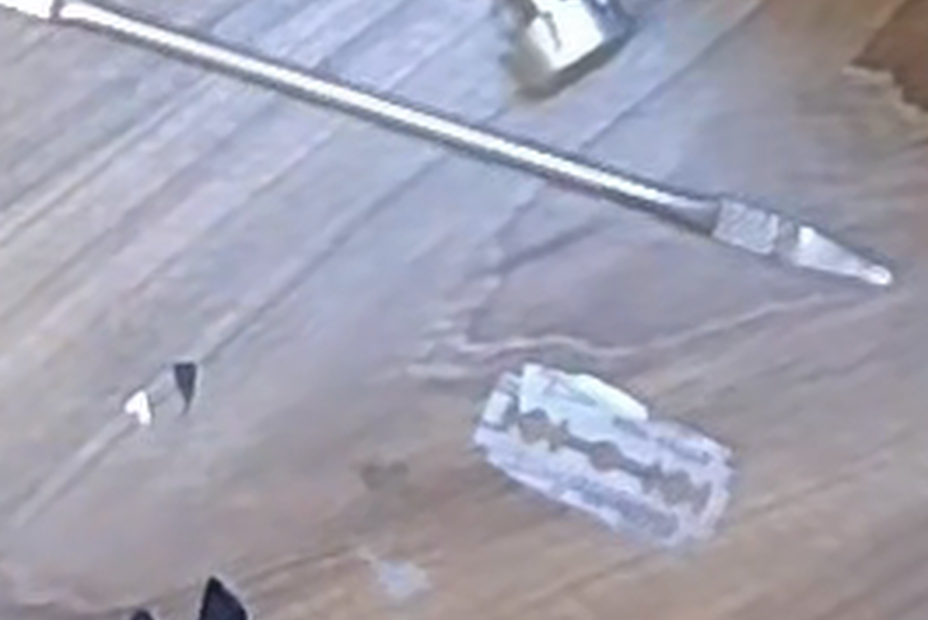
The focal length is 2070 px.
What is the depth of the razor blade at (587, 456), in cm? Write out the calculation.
Opposite edges: (487, 397), (723, 515)
Physical size ≈ 4.4 cm
Size in the image = √((723 - 487)² + (515 - 397)²) = 264 px
Depth = focal length · physical size / size in the image = 2070 · 4.4 / 264 = 34.5 cm
